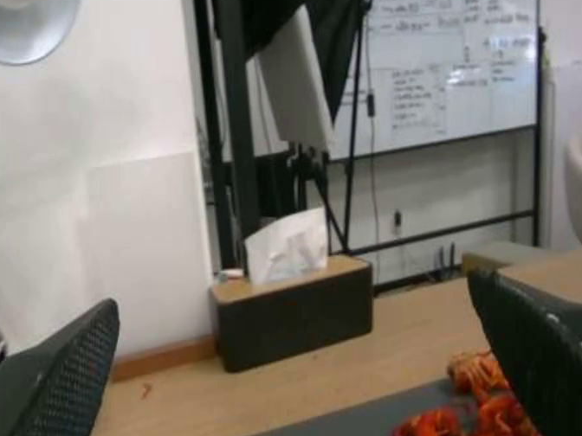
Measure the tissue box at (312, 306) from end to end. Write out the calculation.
Real size ~ 22.8 cm
Edges: (214, 330), (372, 293)
Apparent size = sqrt((372 - 214)**2 + (330 - 293)**2) = 162 px
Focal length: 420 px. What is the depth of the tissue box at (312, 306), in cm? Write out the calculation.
Distance from the camera = focal length * real size / apparent size = 420 * 22.8 / 162 = 59.1 cm
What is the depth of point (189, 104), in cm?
59.6
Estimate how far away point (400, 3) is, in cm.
248.4
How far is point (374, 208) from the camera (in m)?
2.90
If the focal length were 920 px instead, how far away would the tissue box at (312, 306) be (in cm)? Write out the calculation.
Distance from the camera = focal length * real size / apparent size = 920 * 22.8 / 162 = 129.5 cm
